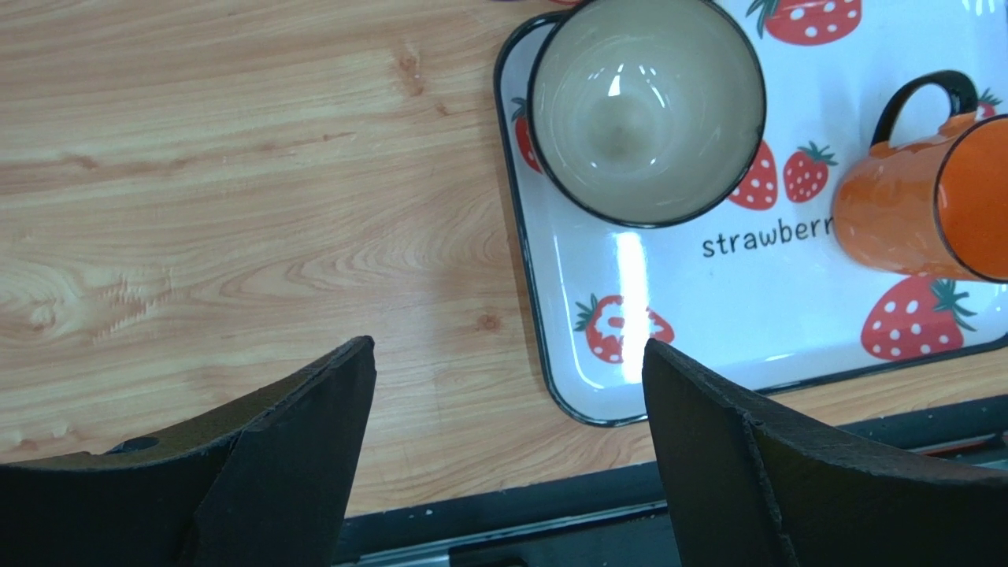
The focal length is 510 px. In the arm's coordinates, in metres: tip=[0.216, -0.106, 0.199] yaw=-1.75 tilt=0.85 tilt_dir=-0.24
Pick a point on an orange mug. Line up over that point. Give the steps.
Orange mug: at (922, 194)
Spot straight below the gripper: (490, 308)
Gap right in the image ≈ 0.231 m
Gap up in the image ≈ 0.068 m
Image right, in the arm's axes = (cos(yaw), sin(yaw)) = (cos(-1.75), sin(-1.75)) = (-0.178, -0.984)
Image up, in the arm's axes = (-sin(yaw), cos(yaw)) = (0.984, -0.178)
Move = gap right × image right + gap up × image up = 0.231 × (-0.178, -0.984) + 0.068 × (0.984, -0.178) = (0.026, -0.239) m
Goal = tip + move = (0.216, -0.106) + (0.026, -0.239) = (0.242, -0.345) m
Distance to move = √(0.026² + (-0.239)²) = 0.240 m
Lined up before the move (within 0.02 m)? 0.240 ≥ 0.02, so no
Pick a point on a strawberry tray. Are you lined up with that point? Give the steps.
Strawberry tray: at (736, 284)
Spot straight below the gripper: (490, 308)
Gap right in the image ≈ 0.168 m
Gap up in the image ≈ 0.017 m
Image right, in the arm's axes = (cos(yaw), sin(yaw)) = (cos(-1.75), sin(-1.75)) = (-0.178, -0.984)
Image up, in the arm's axes = (-sin(yaw), cos(yaw)) = (0.984, -0.178)
Move = gap right × image right + gap up × image up = 0.168 × (-0.178, -0.984) + 0.017 × (0.984, -0.178) = (-0.013, -0.168) m
Goal = tip + move = (0.216, -0.106) + (-0.013, -0.168) = (0.203, -0.274) m
Distance to move = √((-0.013)² + (-0.168)²) = 0.169 m
Lined up (within 0.02 m)? 0.169 ≥ 0.02, so no
